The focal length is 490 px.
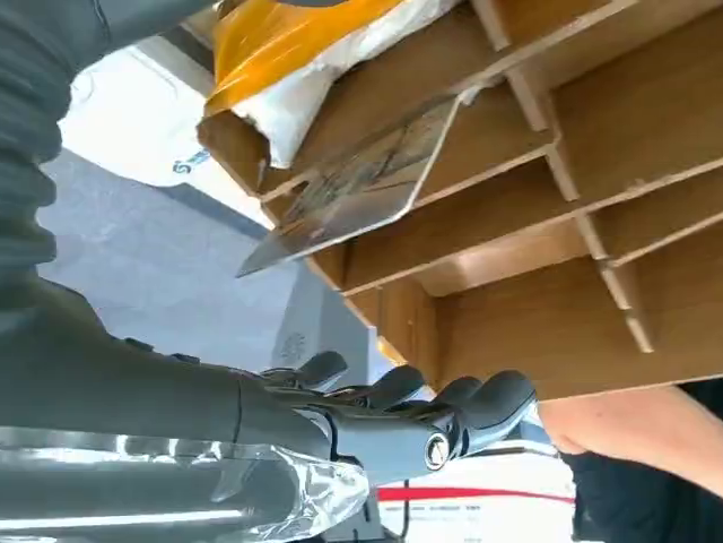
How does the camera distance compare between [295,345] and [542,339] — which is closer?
[542,339]

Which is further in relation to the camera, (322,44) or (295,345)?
(295,345)

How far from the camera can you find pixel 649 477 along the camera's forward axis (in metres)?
0.582

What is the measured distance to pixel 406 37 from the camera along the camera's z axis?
0.518 ft

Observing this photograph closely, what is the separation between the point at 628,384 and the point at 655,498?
1.705 feet

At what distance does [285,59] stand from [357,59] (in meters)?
0.025

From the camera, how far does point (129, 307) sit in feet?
8.406

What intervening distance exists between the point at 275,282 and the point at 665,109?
2190 mm

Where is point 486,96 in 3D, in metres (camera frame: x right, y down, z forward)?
(0.041, -0.057, 0.159)

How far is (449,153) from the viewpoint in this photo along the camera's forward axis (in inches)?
6.24

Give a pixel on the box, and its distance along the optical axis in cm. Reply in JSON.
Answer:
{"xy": [684, 102], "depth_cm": 13.9}

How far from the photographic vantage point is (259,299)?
8.079ft

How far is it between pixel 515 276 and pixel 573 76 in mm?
100

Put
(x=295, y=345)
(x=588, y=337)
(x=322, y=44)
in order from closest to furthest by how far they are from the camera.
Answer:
(x=322, y=44) → (x=588, y=337) → (x=295, y=345)

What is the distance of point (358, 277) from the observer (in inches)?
8.07

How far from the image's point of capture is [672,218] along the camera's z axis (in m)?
0.150

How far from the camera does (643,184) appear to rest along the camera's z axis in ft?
0.453

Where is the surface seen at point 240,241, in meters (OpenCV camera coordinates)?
(-0.472, -0.117, 1.931)

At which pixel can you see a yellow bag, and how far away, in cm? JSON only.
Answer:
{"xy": [288, 27], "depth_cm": 14.8}

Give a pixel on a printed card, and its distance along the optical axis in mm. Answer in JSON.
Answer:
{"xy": [355, 187], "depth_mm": 130}
